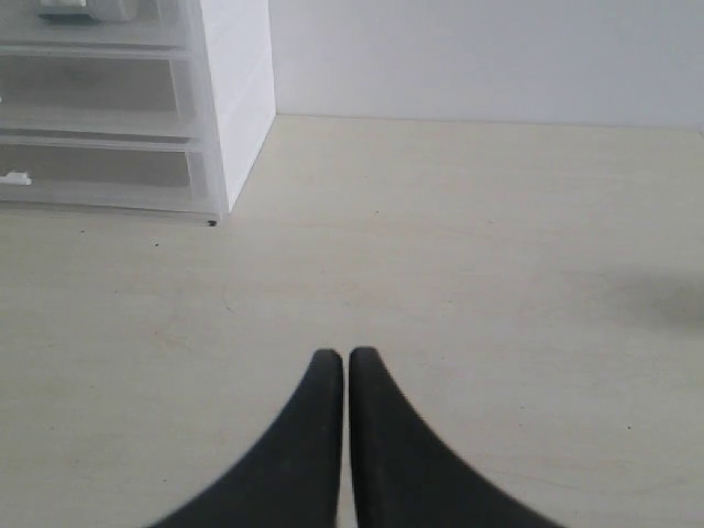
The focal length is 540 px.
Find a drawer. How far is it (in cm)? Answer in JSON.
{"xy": [106, 96], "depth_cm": 43.0}
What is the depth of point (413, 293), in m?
0.40
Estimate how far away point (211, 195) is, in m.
0.47
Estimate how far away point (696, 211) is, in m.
0.50
